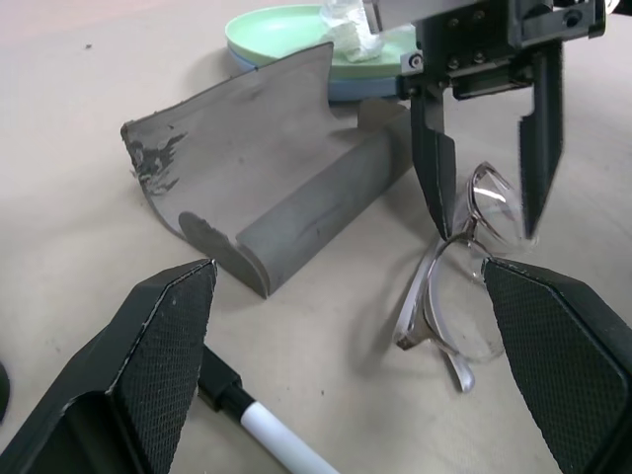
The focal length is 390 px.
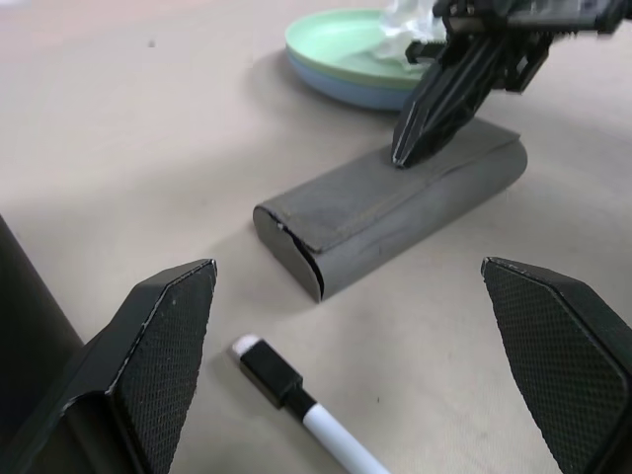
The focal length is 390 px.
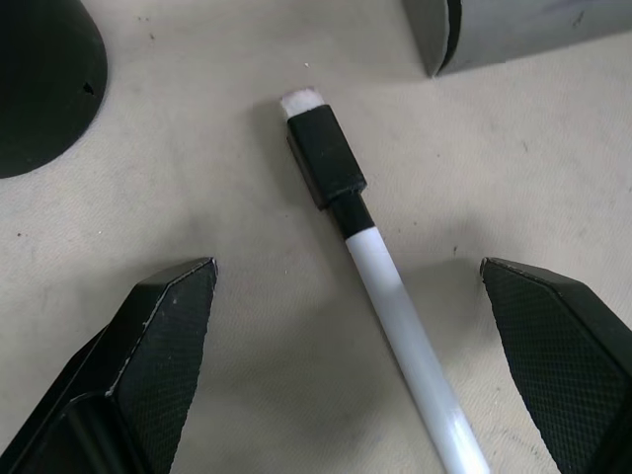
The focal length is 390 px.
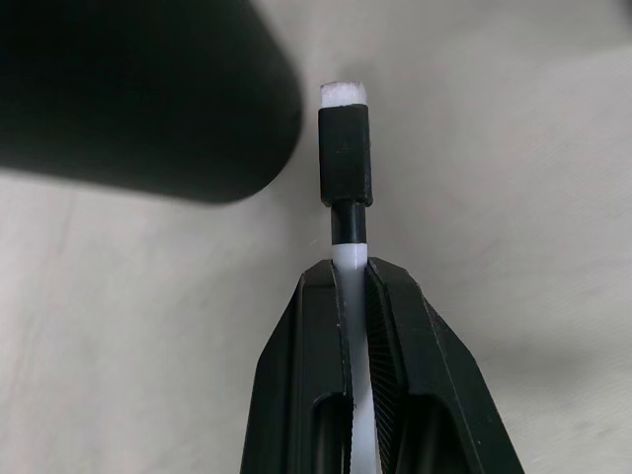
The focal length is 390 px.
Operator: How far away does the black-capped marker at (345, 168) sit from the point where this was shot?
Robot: About 9.6 centimeters.
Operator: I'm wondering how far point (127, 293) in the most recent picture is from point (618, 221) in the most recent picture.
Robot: About 15.3 centimeters.
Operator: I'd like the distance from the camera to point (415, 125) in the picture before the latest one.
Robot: About 11.5 centimeters.
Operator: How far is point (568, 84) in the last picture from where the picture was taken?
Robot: About 10.2 centimeters.
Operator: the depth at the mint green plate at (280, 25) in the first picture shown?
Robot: About 39.6 centimeters.
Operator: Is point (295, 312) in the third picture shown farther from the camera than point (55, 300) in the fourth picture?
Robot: No.
